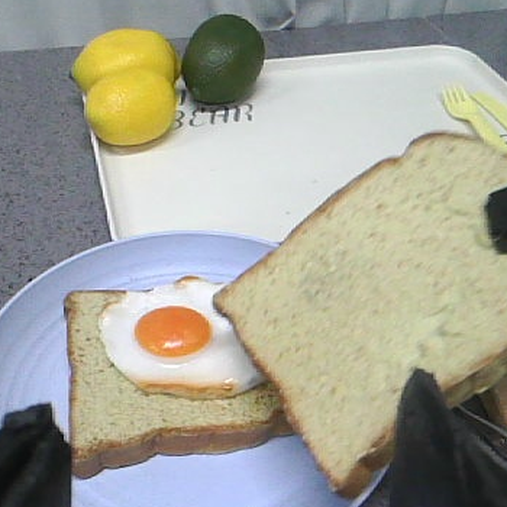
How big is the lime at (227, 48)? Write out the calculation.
Physical span ≈ 7.7 cm
Opposite edges: (204, 102), (241, 18)
Span in the image = √((241 - 204)² + (102 - 18)²) = 92 px
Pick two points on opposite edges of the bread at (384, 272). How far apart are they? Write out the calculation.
Physical span ≈ 10.6 cm
Opposite edges: (326, 200), (478, 390)
Span in the image = √((478 - 326)² + (390 - 200)²) = 243 px
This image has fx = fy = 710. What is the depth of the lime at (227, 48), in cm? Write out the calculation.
Distance = focal length · physical span / span in the image = 710 · 7.7 / 92 = 59.4 cm
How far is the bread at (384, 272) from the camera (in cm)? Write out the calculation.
Distance = focal length · physical span / span in the image = 710 · 10.6 / 243 = 31.0 cm
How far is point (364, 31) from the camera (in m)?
0.769
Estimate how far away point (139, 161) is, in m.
0.559
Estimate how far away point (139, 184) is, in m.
0.536
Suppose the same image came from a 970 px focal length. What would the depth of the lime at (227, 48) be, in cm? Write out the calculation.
Distance = focal length · physical span / span in the image = 970 · 7.7 / 92 = 81.2 cm
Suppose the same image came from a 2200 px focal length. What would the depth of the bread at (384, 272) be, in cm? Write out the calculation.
Distance = focal length · physical span / span in the image = 2200 · 10.6 / 243 = 96.0 cm
